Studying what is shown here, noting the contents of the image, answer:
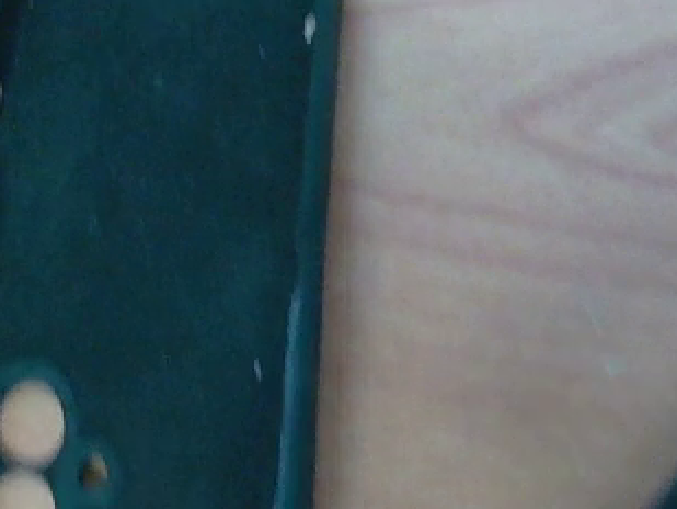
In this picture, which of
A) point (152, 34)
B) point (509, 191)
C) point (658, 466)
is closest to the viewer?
point (658, 466)

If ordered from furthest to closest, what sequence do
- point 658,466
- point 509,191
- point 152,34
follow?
point 152,34 → point 509,191 → point 658,466

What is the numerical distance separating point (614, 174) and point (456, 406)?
5.0 cm

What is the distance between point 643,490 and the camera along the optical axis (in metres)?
0.139

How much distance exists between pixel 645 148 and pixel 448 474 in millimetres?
68

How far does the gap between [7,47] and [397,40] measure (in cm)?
8.7

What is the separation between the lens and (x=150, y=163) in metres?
0.174

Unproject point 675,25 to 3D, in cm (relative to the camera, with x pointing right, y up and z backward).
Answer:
(6.1, 4.1, -16.3)

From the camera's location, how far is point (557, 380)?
0.147 metres

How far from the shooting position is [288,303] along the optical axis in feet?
0.518

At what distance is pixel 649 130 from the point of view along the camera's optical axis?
15.8 centimetres

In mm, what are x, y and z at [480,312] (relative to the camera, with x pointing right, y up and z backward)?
(25, -11, -154)

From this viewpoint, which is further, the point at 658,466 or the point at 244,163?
the point at 244,163

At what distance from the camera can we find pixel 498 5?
0.172 m

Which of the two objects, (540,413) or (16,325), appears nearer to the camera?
(540,413)

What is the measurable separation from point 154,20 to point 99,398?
80mm

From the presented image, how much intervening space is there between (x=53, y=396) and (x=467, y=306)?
0.083m

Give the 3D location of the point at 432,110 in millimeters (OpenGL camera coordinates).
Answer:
(18, 27, -168)

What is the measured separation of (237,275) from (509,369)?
0.053 meters

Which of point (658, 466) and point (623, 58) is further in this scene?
point (623, 58)

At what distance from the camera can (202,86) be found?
176 millimetres

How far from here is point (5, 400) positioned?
0.554 ft

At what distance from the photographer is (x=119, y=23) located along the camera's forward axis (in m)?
0.187
